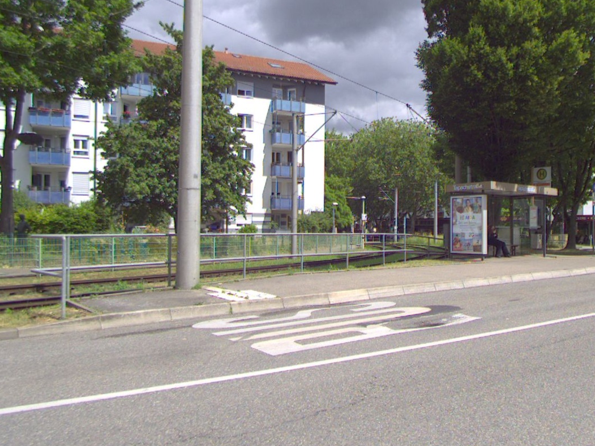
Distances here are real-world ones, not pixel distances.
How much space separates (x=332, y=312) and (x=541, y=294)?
15.2 ft

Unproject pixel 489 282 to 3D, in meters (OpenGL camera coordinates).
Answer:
(4.26, -1.27, -12.17)

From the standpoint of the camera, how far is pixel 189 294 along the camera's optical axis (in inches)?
350

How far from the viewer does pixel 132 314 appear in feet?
25.2

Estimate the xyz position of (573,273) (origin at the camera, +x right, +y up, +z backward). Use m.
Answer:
(7.30, -1.28, -14.48)

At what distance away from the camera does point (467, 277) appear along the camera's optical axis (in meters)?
12.6

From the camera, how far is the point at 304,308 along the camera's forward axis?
8.75 m

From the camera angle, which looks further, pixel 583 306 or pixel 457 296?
pixel 457 296

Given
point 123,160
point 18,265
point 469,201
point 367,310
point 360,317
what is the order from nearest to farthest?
point 360,317, point 367,310, point 18,265, point 469,201, point 123,160

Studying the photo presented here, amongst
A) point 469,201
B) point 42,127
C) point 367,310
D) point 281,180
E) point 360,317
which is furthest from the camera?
point 281,180

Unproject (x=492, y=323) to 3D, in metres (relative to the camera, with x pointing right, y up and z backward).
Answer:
(2.73, -1.35, -7.69)

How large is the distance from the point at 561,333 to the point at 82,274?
13.2 meters

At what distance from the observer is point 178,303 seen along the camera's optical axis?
26.9 feet

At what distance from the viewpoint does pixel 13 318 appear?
7.36 m

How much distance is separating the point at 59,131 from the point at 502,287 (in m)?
39.2

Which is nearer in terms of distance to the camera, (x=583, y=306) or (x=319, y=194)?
(x=583, y=306)

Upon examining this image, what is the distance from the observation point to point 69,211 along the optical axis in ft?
98.2

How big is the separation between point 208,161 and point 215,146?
78.2 inches

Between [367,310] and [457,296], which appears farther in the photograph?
[457,296]

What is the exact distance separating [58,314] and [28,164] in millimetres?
38614

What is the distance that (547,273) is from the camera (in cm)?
1443

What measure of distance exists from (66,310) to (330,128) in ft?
195

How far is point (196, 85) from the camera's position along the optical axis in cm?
1010
